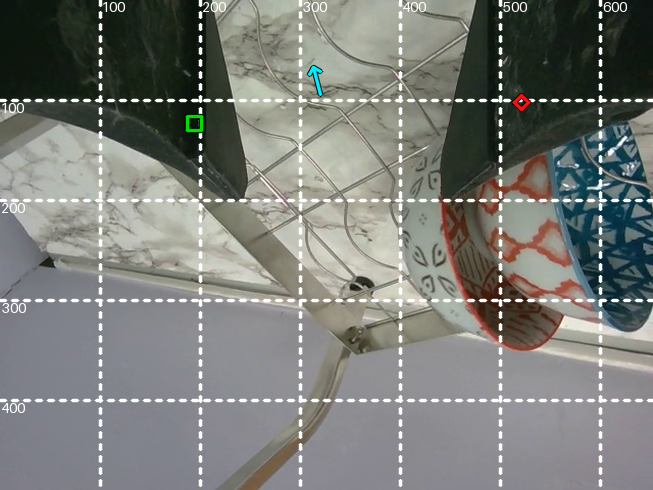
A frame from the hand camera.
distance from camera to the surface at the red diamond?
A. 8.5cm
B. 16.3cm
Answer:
A
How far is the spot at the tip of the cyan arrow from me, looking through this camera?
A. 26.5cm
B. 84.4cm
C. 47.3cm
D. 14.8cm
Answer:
A
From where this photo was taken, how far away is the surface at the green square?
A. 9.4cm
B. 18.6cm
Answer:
A
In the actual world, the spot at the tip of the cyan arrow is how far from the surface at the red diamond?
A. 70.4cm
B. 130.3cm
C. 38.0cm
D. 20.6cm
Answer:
D
